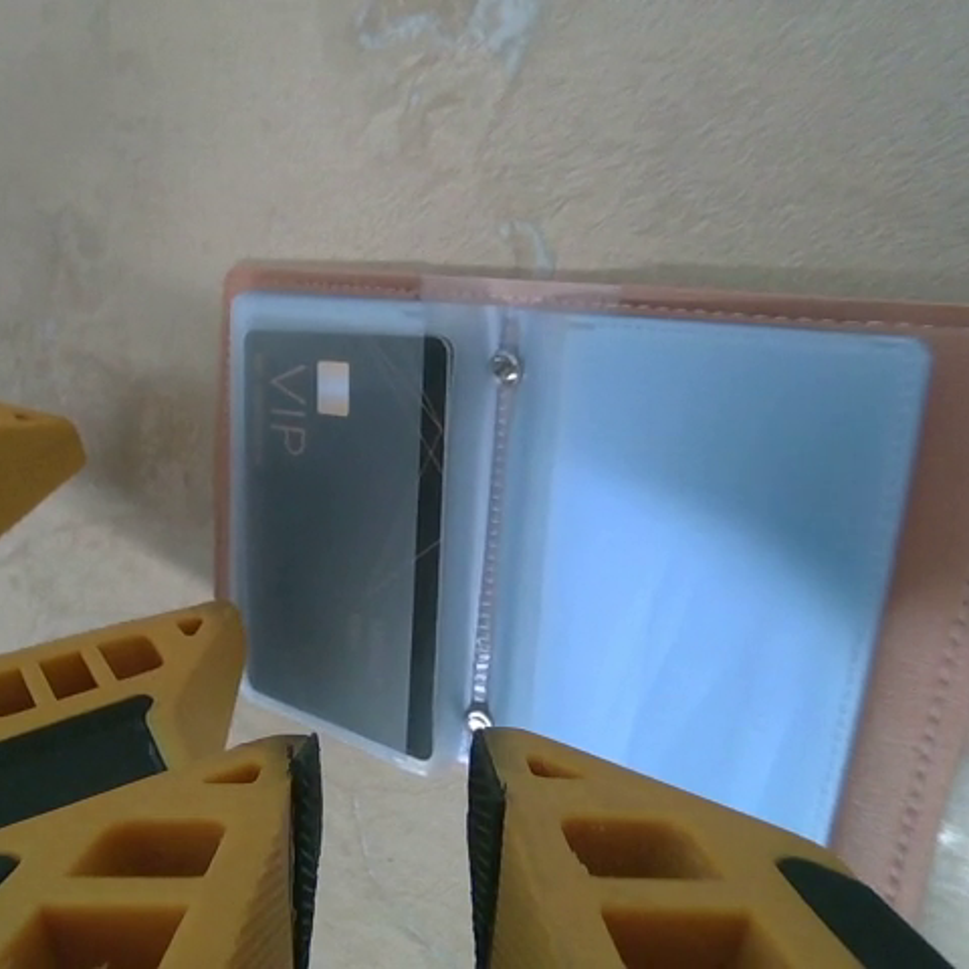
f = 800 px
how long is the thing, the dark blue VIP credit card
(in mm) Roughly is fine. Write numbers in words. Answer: Eighty-six millimetres
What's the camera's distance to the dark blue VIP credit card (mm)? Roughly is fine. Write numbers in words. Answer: One hundred sixty-three millimetres
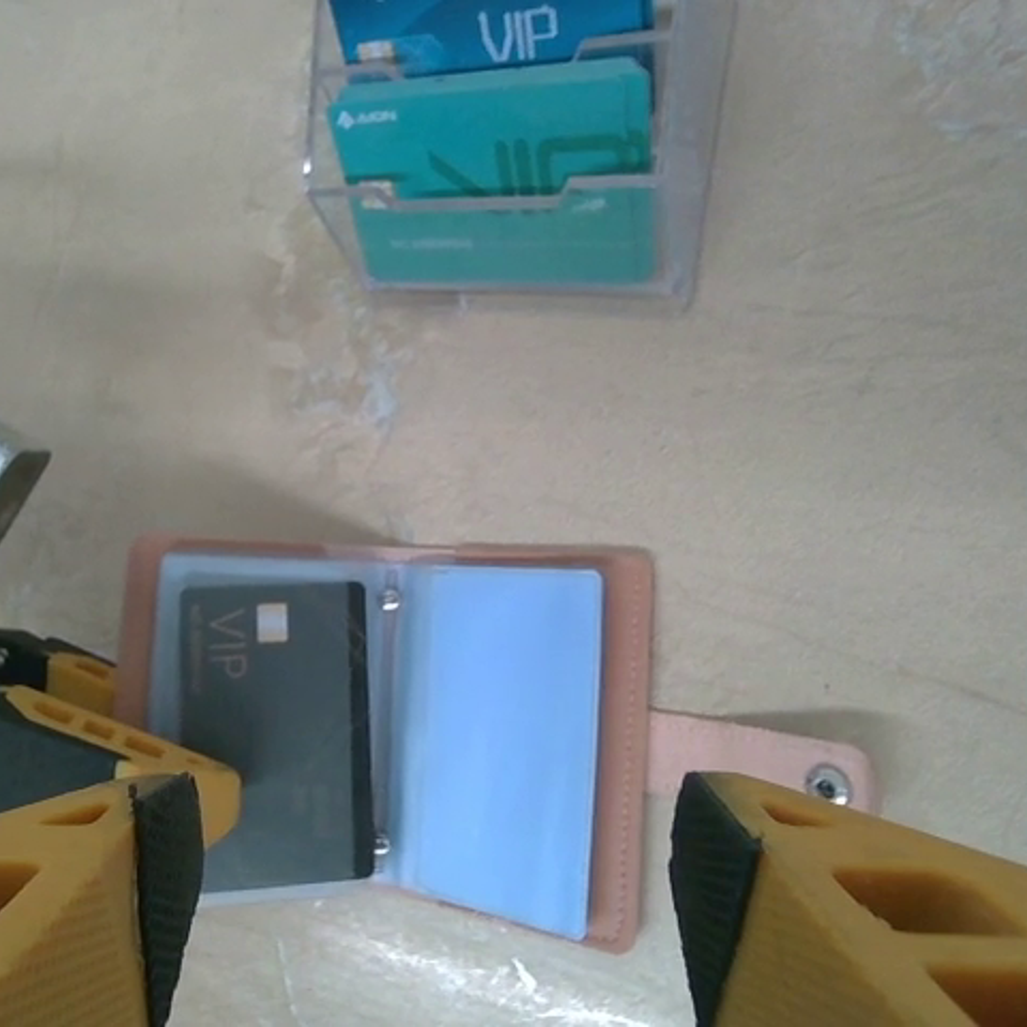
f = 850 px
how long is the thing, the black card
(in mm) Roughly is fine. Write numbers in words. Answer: Eighty-four millimetres
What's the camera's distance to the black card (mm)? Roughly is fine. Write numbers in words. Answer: Two hundred forty-five millimetres
